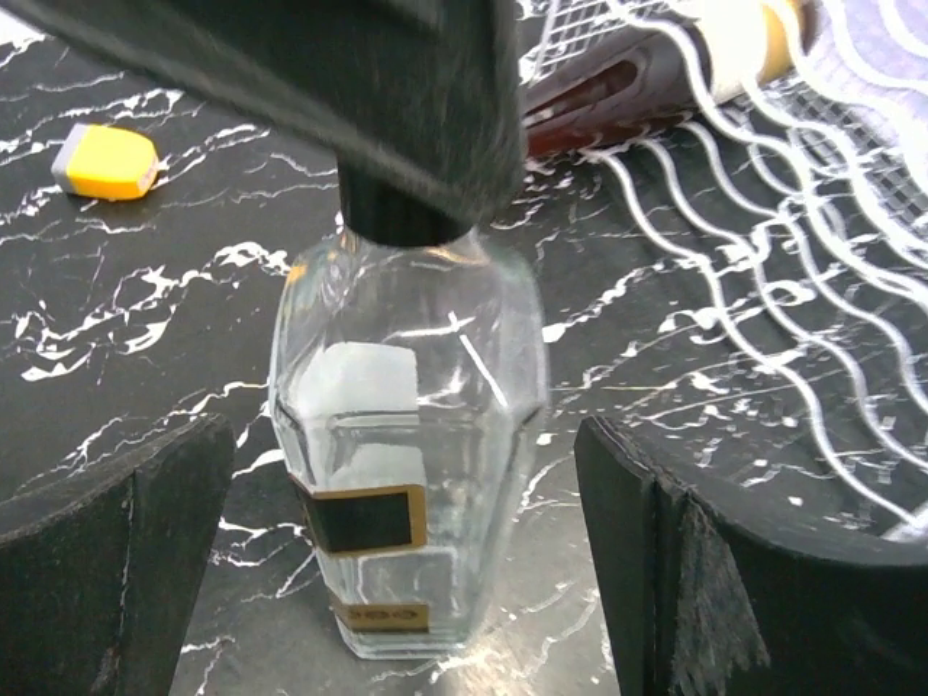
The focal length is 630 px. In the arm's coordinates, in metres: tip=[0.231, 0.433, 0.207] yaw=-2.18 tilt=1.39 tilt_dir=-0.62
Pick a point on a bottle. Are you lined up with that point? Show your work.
Bottle: pixel (409, 363)
Where the gripper would land if lowered straight down: (405, 428)
Gap right in the picture ~ 0.000 m
Gap up in the picture ~ 0.009 m
Picture right, in the arm's axes = (cos(yaw), sin(yaw)) = (cos(-2.18), sin(-2.18)) = (-0.572, -0.820)
Picture up, in the arm's axes = (-sin(yaw), cos(yaw)) = (0.820, -0.572)
Move = gap right * picture right + gap up * picture up = 0.000 * (-0.572, -0.820) + 0.009 * (0.820, -0.572) = (0.007, -0.005) m
Goal = tip + move = (0.231, 0.433) + (0.007, -0.005) = (0.238, 0.428) m
Length of the move = sqrt(0.007**2 + (-0.005)**2) = 0.009 m
Lined up (within 0.02 m)? 0.009 < 0.02, so yes
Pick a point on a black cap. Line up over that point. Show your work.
Black cap: pixel (389, 218)
Where the gripper would land if lowered straight down: (405, 428)
Gap right in the picture ~ -0.006 m
Gap up in the picture ~ 0.024 m
Picture right, in the arm's axes = (cos(yaw), sin(yaw)) = (cos(-2.18), sin(-2.18)) = (-0.572, -0.820)
Picture up, in the arm's axes = (-sin(yaw), cos(yaw)) = (0.820, -0.572)
Move = gap right * picture right + gap up * picture up = -0.006 * (-0.572, -0.820) + 0.024 * (0.820, -0.572) = (0.023, -0.009) m
Goal = tip + move = (0.231, 0.433) + (0.023, -0.009) = (0.254, 0.424) m
Length of the move = sqrt(0.023**2 + (-0.009)**2) = 0.025 m
Already lined up (within 0.02 m)? 0.025 >= 0.02, so no
